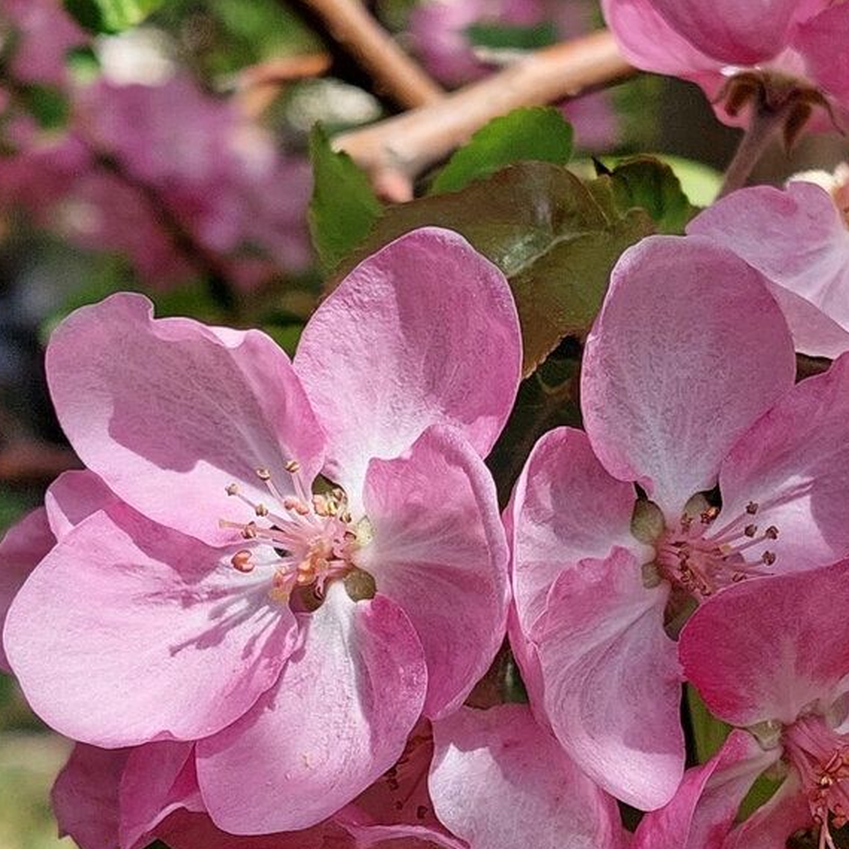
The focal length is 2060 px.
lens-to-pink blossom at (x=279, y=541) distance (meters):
0.172
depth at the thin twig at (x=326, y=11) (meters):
0.261
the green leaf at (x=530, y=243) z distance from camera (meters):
0.170
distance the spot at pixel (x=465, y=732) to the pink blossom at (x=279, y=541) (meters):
0.026
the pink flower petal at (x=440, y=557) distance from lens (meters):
0.162
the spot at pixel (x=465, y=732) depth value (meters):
0.158
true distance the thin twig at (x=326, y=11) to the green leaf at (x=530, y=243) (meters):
0.102
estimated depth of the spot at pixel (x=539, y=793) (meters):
0.156
